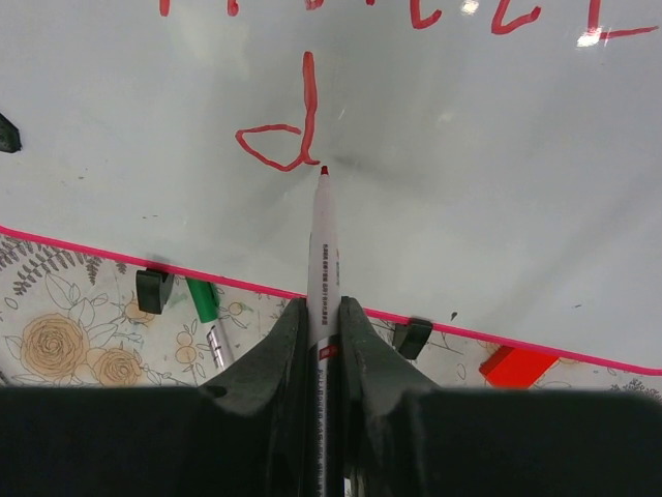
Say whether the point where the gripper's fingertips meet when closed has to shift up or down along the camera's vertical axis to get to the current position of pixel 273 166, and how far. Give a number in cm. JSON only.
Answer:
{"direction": "up", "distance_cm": 5.5}

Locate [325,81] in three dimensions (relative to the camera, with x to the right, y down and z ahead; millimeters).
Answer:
(-2, -61, 163)

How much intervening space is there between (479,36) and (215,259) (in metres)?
0.164

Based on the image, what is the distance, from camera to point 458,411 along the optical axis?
0.107 feet

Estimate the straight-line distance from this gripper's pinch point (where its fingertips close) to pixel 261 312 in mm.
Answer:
138

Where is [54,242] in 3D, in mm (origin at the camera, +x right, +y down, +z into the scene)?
(-157, -3, 249)

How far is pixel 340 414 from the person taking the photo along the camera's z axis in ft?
0.336

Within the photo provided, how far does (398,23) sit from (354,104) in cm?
3.2

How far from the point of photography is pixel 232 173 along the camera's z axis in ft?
0.650

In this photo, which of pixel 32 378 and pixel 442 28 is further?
pixel 32 378

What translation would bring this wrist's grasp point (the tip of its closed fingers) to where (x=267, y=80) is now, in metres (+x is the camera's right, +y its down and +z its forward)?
(-0.021, -0.082, 0.016)

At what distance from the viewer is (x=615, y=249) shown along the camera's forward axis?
7.86 inches

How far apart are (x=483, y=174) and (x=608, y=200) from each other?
5.3cm

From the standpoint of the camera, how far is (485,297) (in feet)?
0.768

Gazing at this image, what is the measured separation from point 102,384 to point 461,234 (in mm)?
231

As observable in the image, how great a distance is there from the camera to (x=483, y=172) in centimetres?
18.2

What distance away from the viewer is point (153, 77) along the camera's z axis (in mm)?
169

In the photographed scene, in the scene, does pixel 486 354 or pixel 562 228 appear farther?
pixel 486 354

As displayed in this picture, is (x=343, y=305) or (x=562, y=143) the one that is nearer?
(x=343, y=305)

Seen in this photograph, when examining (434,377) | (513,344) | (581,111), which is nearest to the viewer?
(581,111)

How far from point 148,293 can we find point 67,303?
0.066 m

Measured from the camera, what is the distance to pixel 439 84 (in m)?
0.159

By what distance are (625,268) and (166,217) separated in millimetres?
222

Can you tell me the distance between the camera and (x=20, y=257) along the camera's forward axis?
266 millimetres

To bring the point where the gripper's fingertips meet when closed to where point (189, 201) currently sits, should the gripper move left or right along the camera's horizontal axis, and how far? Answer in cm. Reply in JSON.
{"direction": "left", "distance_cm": 6.5}

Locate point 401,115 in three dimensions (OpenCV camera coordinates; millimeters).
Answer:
(27, -50, 169)

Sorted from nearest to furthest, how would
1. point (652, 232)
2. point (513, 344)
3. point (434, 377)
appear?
point (652, 232) < point (513, 344) < point (434, 377)
